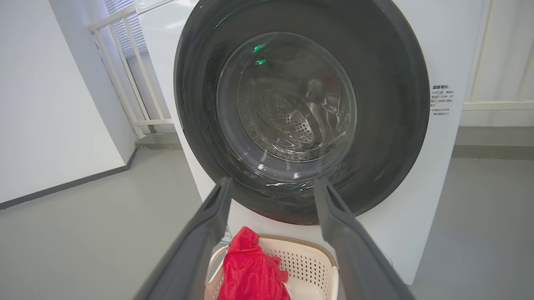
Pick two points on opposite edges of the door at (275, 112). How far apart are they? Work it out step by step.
Real size ≈ 45.7 cm
Endpoints: (178, 112), (429, 112)
Apparent size = 429 - 178 = 251 px
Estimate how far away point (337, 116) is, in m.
0.380
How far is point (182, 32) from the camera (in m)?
0.371
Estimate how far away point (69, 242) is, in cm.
84.9
